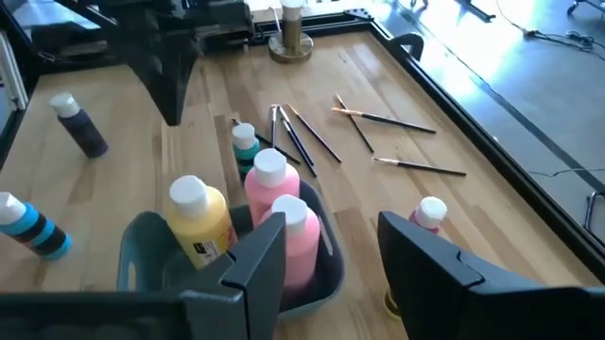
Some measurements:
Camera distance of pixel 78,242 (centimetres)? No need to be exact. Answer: The estimated depth of pixel 78,242 from the camera is 38 cm.
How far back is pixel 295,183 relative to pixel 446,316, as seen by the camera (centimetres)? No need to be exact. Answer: Compared with pixel 446,316, pixel 295,183 is farther from the lens by 21 cm.
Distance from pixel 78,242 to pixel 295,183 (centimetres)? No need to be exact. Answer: Pixel 78,242 lies at a distance from pixel 295,183 of about 31 cm.
